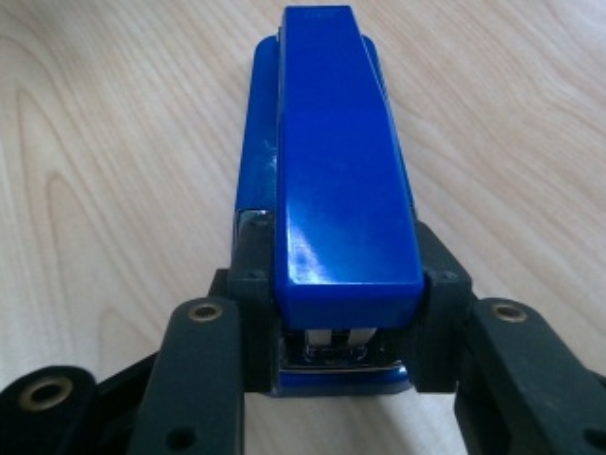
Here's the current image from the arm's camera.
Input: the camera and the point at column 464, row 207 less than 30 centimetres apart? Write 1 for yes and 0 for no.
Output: 1
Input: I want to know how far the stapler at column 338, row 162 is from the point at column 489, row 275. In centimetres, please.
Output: 7.1 centimetres
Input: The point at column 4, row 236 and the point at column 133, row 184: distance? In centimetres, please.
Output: 4.5 centimetres
